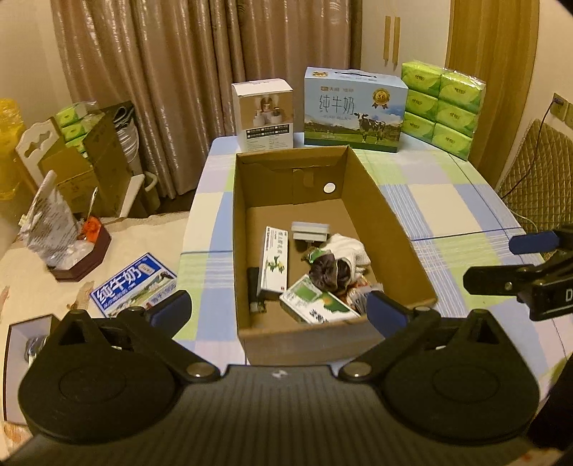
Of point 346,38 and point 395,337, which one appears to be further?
point 346,38

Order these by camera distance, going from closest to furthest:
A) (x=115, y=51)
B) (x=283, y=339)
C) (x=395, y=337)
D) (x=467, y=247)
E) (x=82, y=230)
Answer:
(x=395, y=337) → (x=283, y=339) → (x=467, y=247) → (x=82, y=230) → (x=115, y=51)

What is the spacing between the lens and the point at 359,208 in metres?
0.461

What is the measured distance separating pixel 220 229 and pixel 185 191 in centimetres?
143.4

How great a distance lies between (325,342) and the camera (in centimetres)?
25.9

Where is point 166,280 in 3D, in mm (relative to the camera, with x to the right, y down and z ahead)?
(-292, 137, 639)

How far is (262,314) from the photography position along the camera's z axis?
37.6 centimetres

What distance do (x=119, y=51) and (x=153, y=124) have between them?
53.7 cm

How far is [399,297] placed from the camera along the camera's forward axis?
0.327m

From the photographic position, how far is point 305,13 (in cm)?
109.9

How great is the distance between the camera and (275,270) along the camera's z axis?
398 millimetres

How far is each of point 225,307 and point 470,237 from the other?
506 mm

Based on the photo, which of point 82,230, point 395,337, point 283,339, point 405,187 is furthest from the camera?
point 82,230

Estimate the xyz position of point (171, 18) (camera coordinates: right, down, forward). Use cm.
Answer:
(-59.5, -114.9, 104.1)

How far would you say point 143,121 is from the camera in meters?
1.378

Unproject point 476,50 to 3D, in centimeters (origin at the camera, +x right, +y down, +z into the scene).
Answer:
(65.0, -58.7, 54.8)

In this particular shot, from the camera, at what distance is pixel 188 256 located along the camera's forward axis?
0.466 m

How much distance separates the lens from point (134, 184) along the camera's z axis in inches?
49.27

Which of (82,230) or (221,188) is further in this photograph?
(82,230)

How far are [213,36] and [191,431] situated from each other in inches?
61.88

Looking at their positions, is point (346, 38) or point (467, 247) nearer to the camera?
point (467, 247)

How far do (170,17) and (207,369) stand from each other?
1647mm

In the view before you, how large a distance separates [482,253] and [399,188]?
0.250 meters
